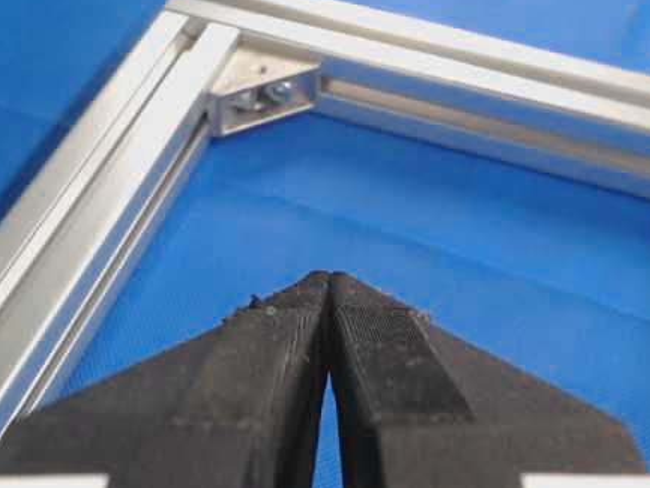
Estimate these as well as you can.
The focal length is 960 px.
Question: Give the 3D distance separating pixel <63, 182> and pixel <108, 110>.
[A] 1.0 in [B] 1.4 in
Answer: [B] 1.4 in

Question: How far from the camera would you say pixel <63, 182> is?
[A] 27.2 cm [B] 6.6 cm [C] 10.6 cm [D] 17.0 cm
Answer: [A] 27.2 cm

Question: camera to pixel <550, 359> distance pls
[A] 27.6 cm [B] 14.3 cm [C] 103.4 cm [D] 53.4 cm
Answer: [A] 27.6 cm

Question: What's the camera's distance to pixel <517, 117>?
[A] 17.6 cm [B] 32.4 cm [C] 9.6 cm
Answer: [B] 32.4 cm

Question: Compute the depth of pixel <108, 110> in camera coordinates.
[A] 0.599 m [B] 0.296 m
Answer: [B] 0.296 m

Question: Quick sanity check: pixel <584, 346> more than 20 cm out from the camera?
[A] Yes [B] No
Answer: [A] Yes

